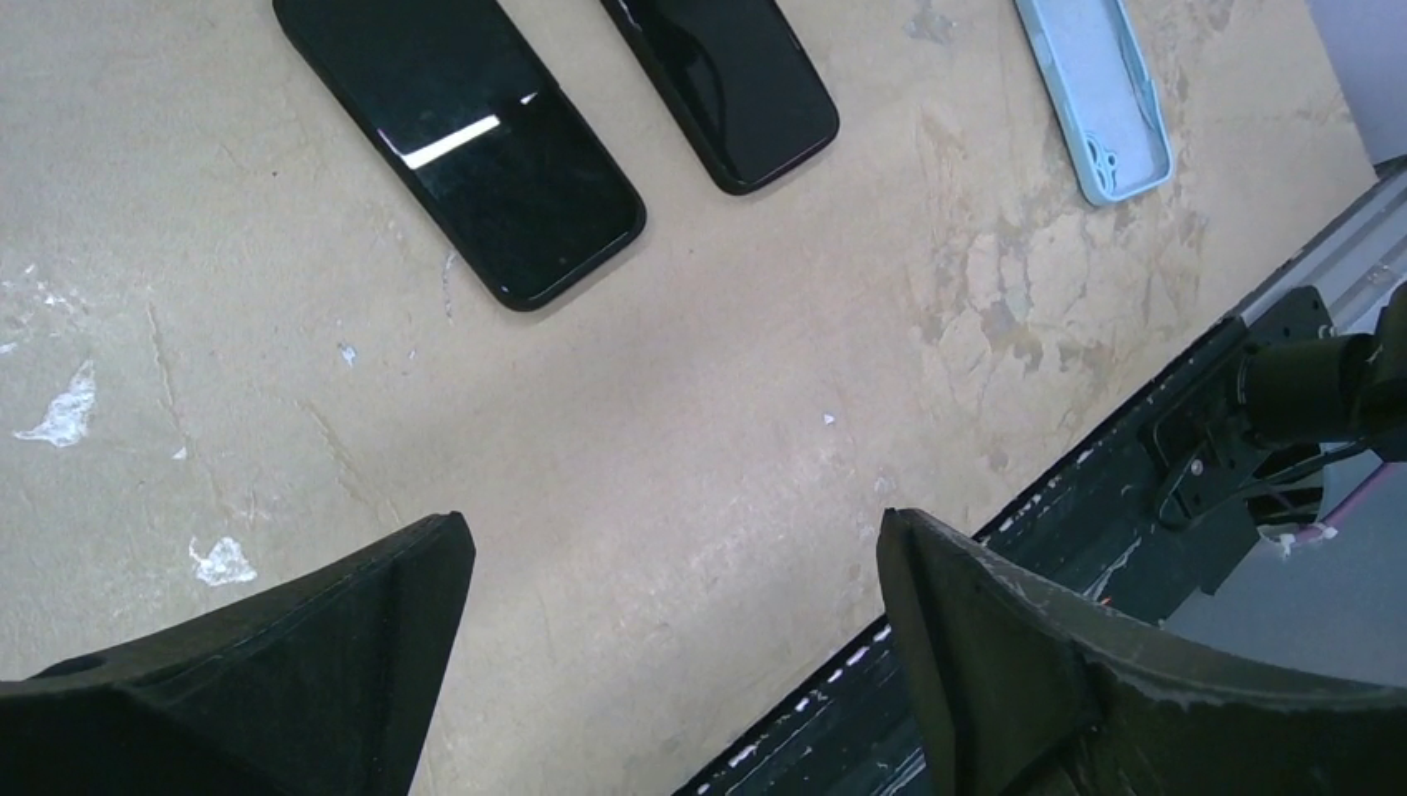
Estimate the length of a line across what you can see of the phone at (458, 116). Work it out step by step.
Real size ≈ 7.6 cm
Endpoints: (393, 168), (535, 55)
Apparent size = sqrt((535 - 393)^2 + (168 - 55)^2) = 181 px
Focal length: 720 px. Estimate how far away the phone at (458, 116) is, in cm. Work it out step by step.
Distance = focal length * real size / apparent size = 720 * 7.6 / 181 = 30.2 cm
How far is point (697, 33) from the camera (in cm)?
32.3
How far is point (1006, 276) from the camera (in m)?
0.396
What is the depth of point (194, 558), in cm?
24.6
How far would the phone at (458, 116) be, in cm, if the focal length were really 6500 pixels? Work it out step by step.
Distance = focal length * real size / apparent size = 6500 * 7.6 / 181 = 272.9 cm
